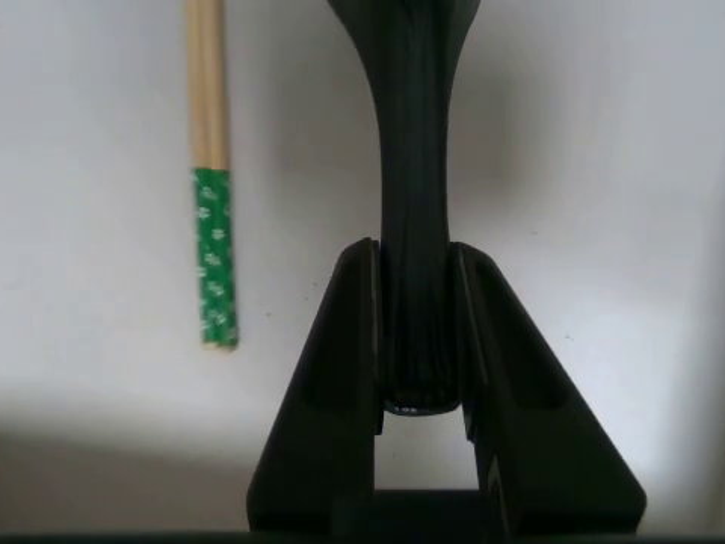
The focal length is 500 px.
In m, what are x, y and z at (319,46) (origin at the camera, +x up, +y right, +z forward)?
(0.087, -0.017, 0.191)

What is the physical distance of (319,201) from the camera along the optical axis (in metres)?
0.21

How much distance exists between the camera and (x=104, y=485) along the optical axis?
25.1cm

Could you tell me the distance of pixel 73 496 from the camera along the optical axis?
255mm

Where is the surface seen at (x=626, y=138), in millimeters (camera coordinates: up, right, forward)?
(50, 99, 183)

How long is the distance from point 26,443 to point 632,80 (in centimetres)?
31.4

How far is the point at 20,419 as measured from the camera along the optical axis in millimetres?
244

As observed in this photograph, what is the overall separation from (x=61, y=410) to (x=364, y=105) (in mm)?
202

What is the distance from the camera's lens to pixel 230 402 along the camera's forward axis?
23.2 cm

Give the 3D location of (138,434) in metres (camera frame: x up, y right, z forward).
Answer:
(-0.079, -0.109, 0.242)

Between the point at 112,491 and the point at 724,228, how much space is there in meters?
0.30

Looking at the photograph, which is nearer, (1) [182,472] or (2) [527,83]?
(2) [527,83]

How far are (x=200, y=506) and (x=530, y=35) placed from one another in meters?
0.26

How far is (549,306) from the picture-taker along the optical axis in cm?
20.2

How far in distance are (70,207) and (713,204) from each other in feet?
0.86

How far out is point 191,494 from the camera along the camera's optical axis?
0.815ft

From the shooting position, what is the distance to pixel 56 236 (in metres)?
0.22

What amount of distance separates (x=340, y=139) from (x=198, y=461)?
0.550 ft

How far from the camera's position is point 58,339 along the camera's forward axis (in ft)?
0.76
